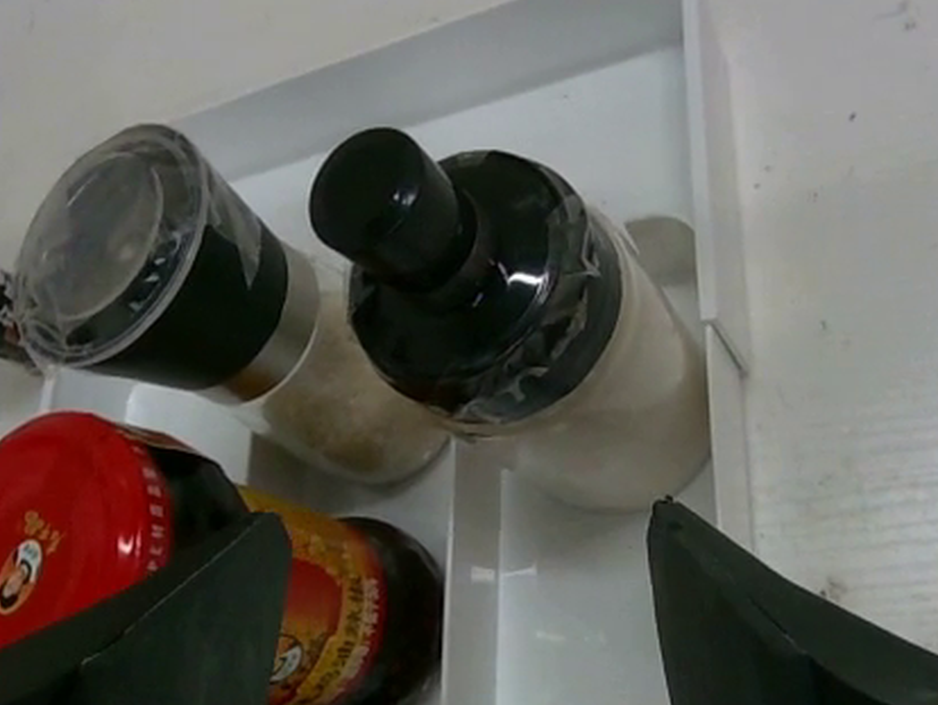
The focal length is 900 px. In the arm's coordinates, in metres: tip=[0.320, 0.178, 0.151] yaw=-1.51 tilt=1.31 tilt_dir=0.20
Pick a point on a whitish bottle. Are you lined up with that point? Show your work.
Whitish bottle: at (526, 350)
Spot straight below the gripper: (685, 633)
Offset right in the image ≈ 0.003 m
Offset up in the image ≈ 0.040 m
Image right, in the arm's axes = (cos(yaw), sin(yaw)) = (cos(-1.51), sin(-1.51)) = (0.061, -0.998)
Image up, in the arm's axes = (-sin(yaw), cos(yaw)) = (0.998, 0.061)
Move = offset right · image right + offset up · image up = 0.003 · (0.061, -0.998) + 0.040 · (0.998, 0.061) = (0.040, -0.001) m
New position = tip + move = (0.320, 0.178) + (0.040, -0.001) = (0.360, 0.177) m
Length of the move = √(0.040² + (-0.001)²) = 0.040 m
Lined up (within 0.02 m)? 0.040 ≥ 0.02, so no
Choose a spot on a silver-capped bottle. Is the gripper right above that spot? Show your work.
Silver-capped bottle: at (164, 295)
Spot straight below the gripper: (685, 633)
Offset right in the image ≈ -0.072 m
Offset up in the image ≈ 0.061 m
Image right, in the arm's axes = (cos(yaw), sin(yaw)) = (cos(-1.51), sin(-1.51)) = (0.061, -0.998)
Image up, in the arm's axes = (-sin(yaw), cos(yaw)) = (0.998, 0.061)
Move = offset right · image right + offset up · image up = -0.072 · (0.061, -0.998) + 0.061 · (0.998, 0.061) = (0.056, 0.076) m
New position = tip + move = (0.320, 0.178) + (0.056, 0.076) = (0.376, 0.254) m
Length of the move = √(0.056² + 0.076²) = 0.094 m
Lined up (within 0.02 m)? 0.094 ≥ 0.02, so no
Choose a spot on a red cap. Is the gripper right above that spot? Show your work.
Red cap: at (44, 540)
Spot straight below the gripper: (685, 633)
Offset right in the image ≈ -0.093 m
Offset up in the image ≈ 0.007 m
Image right, in the arm's axes = (cos(yaw), sin(yaw)) = (cos(-1.51), sin(-1.51)) = (0.061, -0.998)
Image up, in the arm's axes = (-sin(yaw), cos(yaw)) = (0.998, 0.061)
Move = offset right · image right + offset up · image up = -0.093 · (0.061, -0.998) + 0.007 · (0.998, 0.061) = (0.001, 0.093) m
New position = tip + move = (0.320, 0.178) + (0.001, 0.093) = (0.321, 0.271) m
Length of the move = √(0.001² + 0.093²) = 0.093 m
Lined up (within 0.02 m)? 0.093 ≥ 0.02, so no
